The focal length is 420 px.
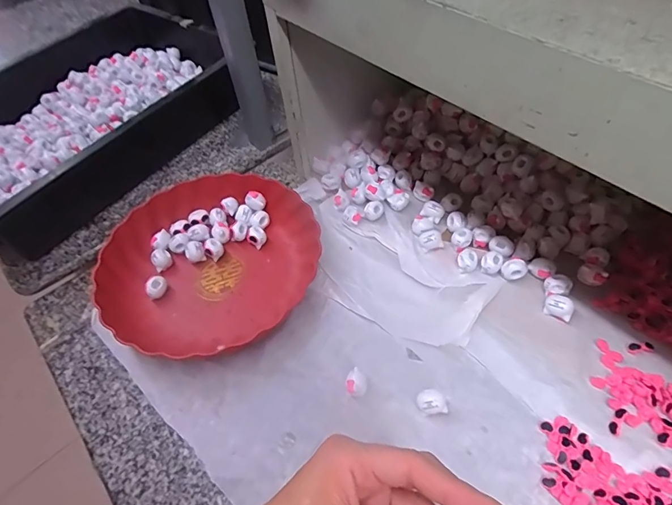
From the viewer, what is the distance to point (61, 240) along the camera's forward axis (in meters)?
0.548

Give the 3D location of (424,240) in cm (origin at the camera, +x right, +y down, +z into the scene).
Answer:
(10.1, -1.3, 48.1)

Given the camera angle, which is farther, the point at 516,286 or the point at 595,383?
the point at 516,286

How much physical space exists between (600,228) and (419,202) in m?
0.202

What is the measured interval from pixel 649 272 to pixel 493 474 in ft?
0.860

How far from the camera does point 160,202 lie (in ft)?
1.740

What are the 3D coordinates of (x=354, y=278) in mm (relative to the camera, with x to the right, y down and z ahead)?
(22, 30, 482)

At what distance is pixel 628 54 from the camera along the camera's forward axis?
0.692 ft

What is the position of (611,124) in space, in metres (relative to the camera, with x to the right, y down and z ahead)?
(0.147, -0.068, 0.224)

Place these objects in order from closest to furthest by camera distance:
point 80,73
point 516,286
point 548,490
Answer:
point 548,490 < point 516,286 < point 80,73

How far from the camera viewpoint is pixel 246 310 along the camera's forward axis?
0.479 m

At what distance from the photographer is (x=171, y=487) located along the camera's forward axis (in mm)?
371

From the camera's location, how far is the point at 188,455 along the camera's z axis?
0.386 m

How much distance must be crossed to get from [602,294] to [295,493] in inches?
14.81

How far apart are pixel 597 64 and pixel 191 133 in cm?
56.6

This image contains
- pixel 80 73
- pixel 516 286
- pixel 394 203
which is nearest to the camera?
pixel 516 286

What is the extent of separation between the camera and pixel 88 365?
452mm

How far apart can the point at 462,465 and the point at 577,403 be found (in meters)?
0.119

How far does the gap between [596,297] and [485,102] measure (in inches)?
10.70

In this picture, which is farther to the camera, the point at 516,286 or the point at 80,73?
the point at 80,73

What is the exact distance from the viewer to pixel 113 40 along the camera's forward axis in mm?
758

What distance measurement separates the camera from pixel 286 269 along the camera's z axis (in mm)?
508
